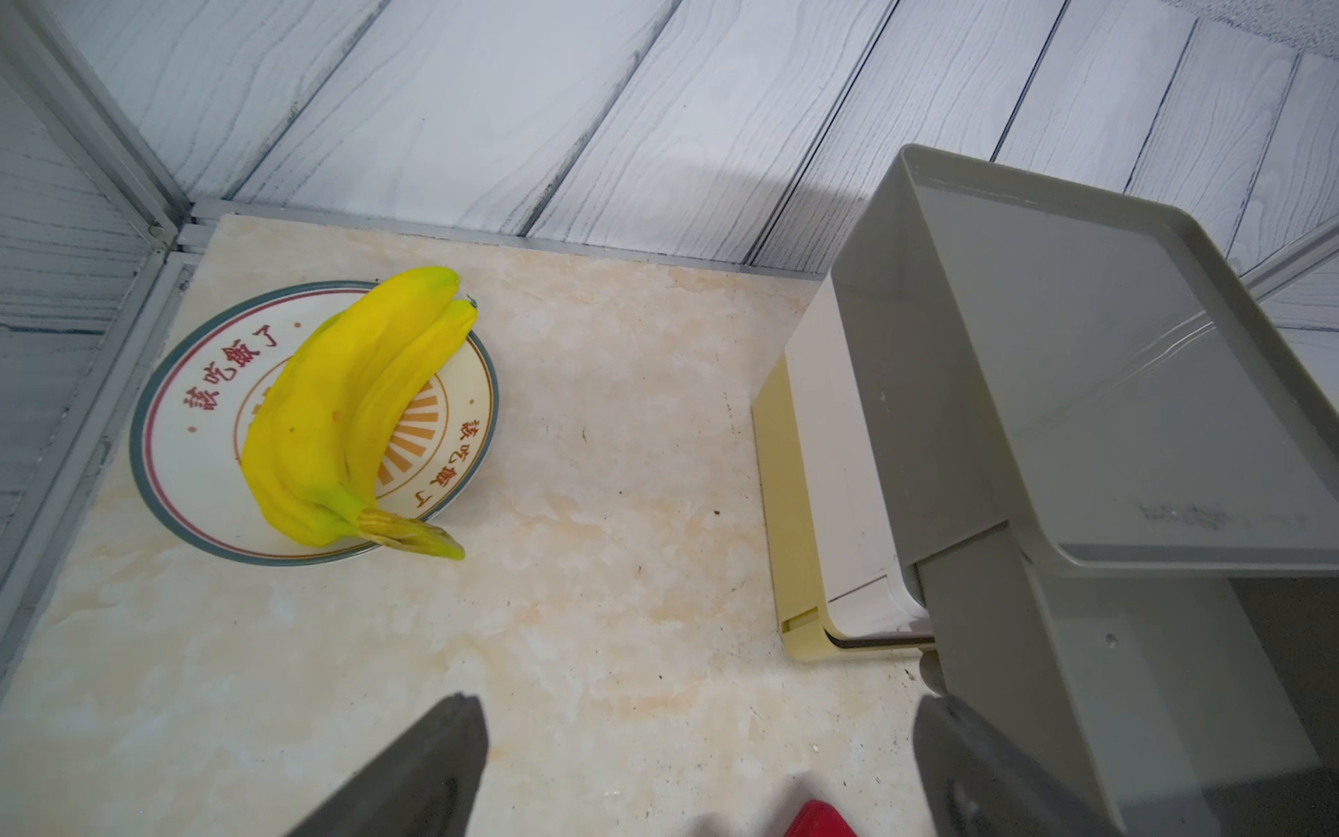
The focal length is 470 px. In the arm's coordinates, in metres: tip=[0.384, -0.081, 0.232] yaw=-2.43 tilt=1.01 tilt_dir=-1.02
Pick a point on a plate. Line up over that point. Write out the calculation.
Plate: at (180, 377)
Where the gripper would land: (598, 723)
Error right in the picture ≈ -0.278 m
Error up in the picture ≈ 0.177 m
Picture right, in the arm's axes = (cos(yaw), sin(yaw)) = (cos(-2.43), sin(-2.43)) = (-0.757, -0.653)
Picture up, in the arm's axes = (-sin(yaw), cos(yaw)) = (0.653, -0.757)
Move = error right × picture right + error up × picture up = -0.278 × (-0.757, -0.653) + 0.177 × (0.653, -0.757) = (0.326, 0.048) m
Target = tip + move = (0.384, -0.081) + (0.326, 0.048) = (0.710, -0.033) m
Length of the move = √(0.326² + 0.048²) = 0.330 m
Already lined up (within 0.02 m)? 0.330 ≥ 0.02, so no
